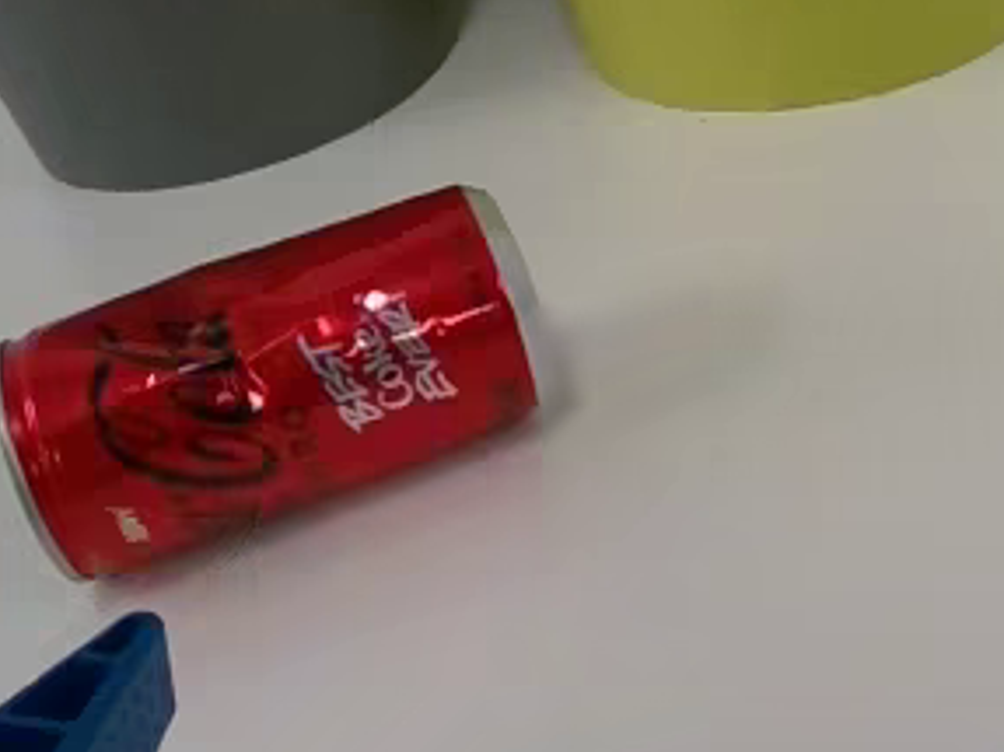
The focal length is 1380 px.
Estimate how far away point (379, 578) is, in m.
0.270
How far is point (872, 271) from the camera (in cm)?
32.9
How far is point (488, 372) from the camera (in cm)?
27.4
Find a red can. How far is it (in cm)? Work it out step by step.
Pixel: (250, 389)
Opposite edges: (14, 478), (528, 285)
Apparent size = sqrt((528 - 14)^2 + (478 - 285)^2) = 549 px
Physical size ≈ 10.4 cm
Distance = focal length * physical size / apparent size = 1380 * 10.4 / 549 = 26.1 cm
